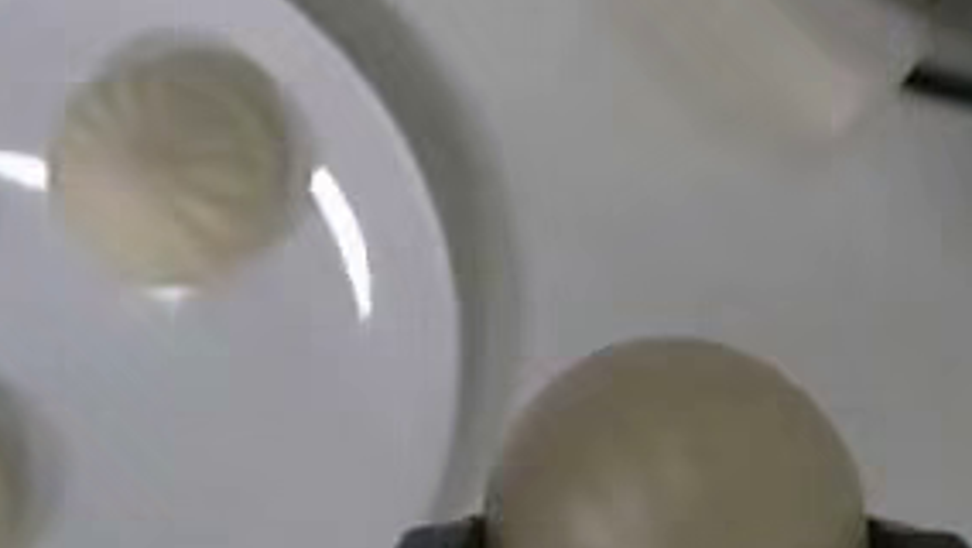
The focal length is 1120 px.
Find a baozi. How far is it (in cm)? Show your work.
Position in the image: (669, 494)
Edges: (494, 494), (864, 494)
Apparent size = 864 - 494 = 370 px
True size: about 7.7 cm
Distance = focal length * true size / apparent size = 1120 * 7.7 / 370 = 23.3 cm
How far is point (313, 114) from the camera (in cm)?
41.3
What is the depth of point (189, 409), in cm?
43.3
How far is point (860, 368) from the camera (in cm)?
48.0
